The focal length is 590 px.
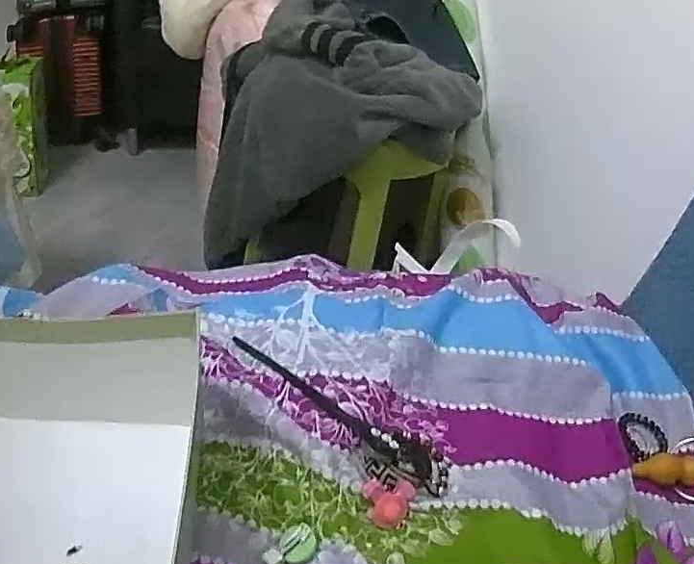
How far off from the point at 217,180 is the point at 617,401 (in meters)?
0.777

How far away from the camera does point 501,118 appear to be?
3.361 feet

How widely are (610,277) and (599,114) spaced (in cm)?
22.6

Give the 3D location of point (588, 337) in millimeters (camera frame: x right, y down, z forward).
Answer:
(237, 45, 547)

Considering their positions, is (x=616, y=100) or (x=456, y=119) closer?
(x=616, y=100)

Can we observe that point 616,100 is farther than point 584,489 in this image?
Yes

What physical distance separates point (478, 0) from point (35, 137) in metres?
1.092

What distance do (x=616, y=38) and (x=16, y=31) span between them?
58.31 inches

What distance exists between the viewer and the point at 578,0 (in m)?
0.767

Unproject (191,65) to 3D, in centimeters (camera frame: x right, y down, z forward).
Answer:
(-40.2, -60.5, 151.0)

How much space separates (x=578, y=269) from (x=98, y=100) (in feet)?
4.626

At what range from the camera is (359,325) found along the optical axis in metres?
0.510

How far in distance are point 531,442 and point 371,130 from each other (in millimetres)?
484

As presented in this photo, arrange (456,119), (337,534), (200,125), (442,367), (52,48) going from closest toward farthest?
1. (337,534)
2. (442,367)
3. (456,119)
4. (200,125)
5. (52,48)

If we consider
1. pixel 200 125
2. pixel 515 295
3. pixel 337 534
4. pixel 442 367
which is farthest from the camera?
pixel 200 125

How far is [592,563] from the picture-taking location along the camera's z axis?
1.242 feet

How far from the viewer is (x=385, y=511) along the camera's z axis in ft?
1.202

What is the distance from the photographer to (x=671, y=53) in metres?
0.596

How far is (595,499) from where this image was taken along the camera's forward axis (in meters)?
0.429

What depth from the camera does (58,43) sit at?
145.3 centimetres

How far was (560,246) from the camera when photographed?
85.8 cm

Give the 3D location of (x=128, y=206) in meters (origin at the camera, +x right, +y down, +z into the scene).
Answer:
(-0.545, -0.209, 1.437)

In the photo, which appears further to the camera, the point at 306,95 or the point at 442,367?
the point at 306,95
